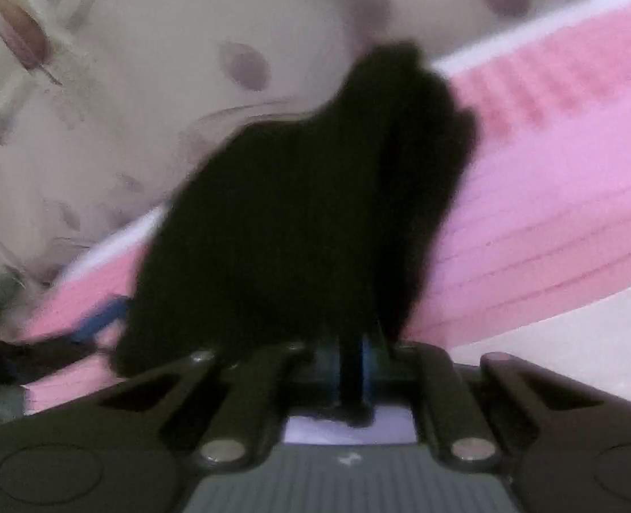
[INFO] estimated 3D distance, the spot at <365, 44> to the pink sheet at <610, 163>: 34.1 cm
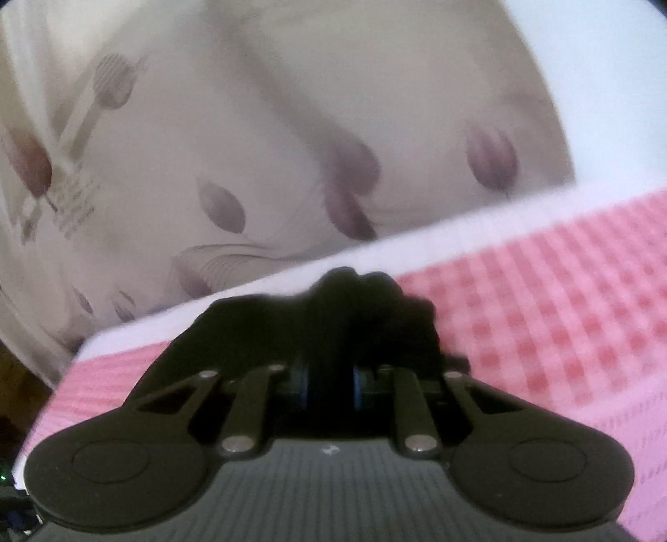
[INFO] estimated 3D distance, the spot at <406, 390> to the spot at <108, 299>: 66.0 cm
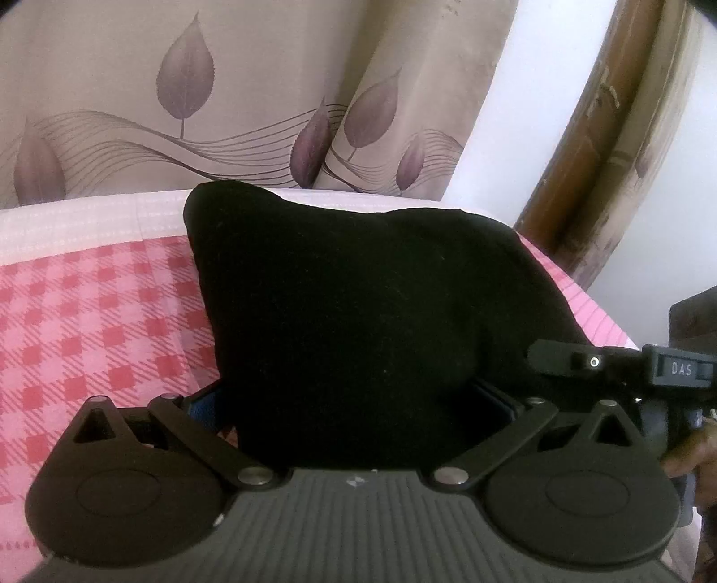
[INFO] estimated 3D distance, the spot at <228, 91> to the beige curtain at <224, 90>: 0.4 cm
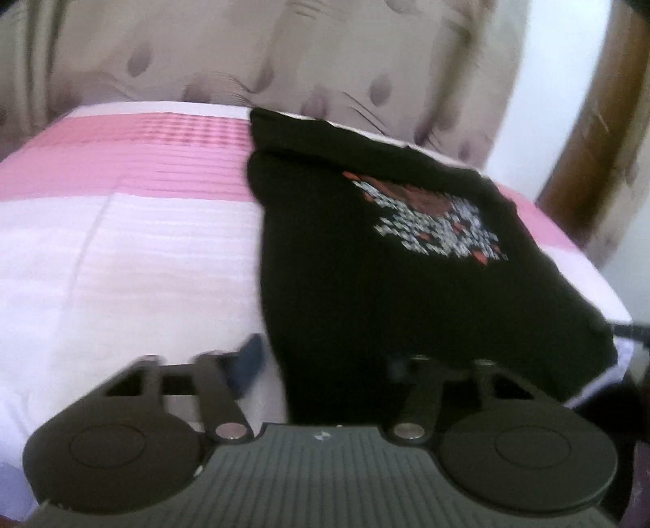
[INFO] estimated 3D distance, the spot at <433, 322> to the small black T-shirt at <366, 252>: 7.9 cm
